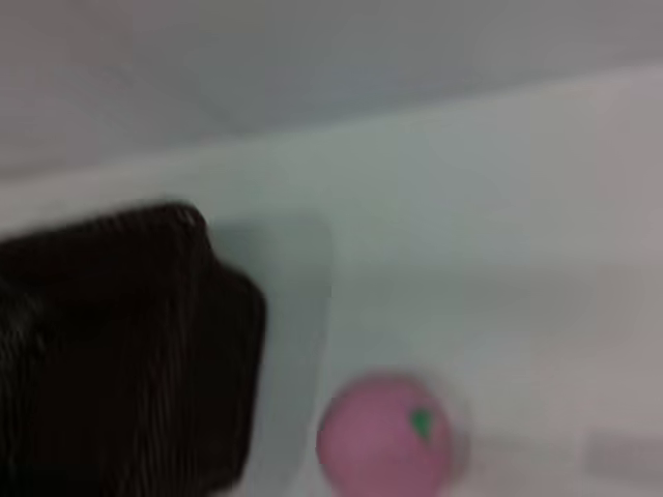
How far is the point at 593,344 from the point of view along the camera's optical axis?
1.180 ft

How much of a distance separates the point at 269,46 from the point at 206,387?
0.249 metres

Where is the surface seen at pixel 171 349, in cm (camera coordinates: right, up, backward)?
(-10.1, -6.0, -37.9)

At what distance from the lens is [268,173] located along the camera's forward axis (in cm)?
56.7

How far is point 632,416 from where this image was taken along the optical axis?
335 mm

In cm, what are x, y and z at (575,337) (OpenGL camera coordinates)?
(13.7, -5.1, -36.6)

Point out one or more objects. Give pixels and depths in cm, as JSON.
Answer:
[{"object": "basket", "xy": [114, 342], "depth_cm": 56.2}]

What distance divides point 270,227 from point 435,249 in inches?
6.32

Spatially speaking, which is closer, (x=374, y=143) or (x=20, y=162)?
(x=374, y=143)

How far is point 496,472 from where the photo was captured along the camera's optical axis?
0.359m

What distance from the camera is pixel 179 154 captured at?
64.5 cm

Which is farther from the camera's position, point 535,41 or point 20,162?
point 20,162

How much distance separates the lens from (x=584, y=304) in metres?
0.371

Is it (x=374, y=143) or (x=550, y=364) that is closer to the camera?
(x=550, y=364)

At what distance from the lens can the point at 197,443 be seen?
399 mm

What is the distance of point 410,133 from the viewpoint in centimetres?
49.6

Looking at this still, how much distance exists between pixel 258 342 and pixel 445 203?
17.2 cm

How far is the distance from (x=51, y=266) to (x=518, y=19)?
39.6 cm
